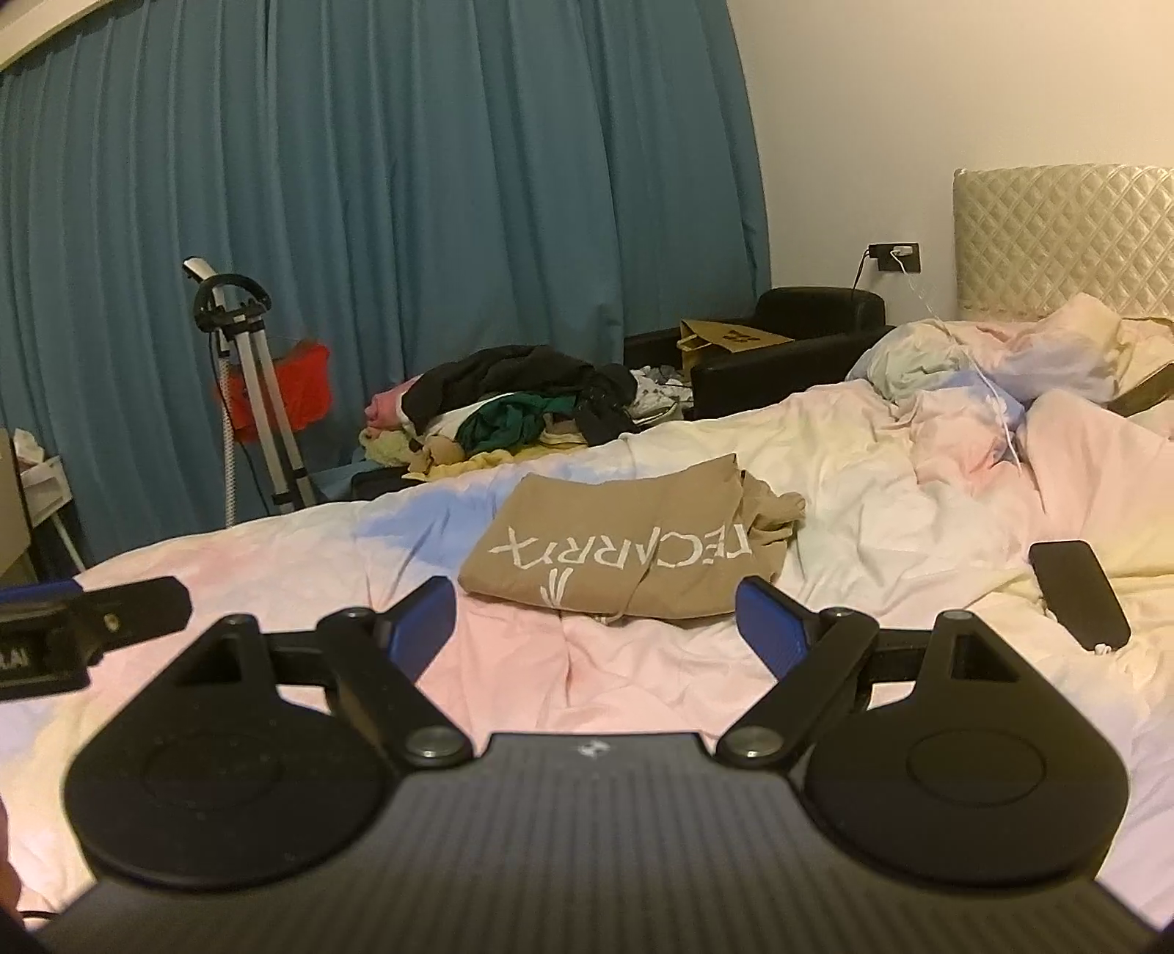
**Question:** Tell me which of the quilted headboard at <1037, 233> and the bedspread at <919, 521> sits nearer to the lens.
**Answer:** The bedspread is in front.

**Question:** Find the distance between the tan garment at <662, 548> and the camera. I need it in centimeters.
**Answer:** It's about 44.9 cm away.

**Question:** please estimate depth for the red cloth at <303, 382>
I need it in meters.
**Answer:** Maybe 1.220 m.

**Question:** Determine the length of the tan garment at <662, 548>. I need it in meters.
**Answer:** Roughly 0.294 m at its longest.

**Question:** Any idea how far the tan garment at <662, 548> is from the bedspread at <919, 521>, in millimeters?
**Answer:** Estimated: 238 mm.

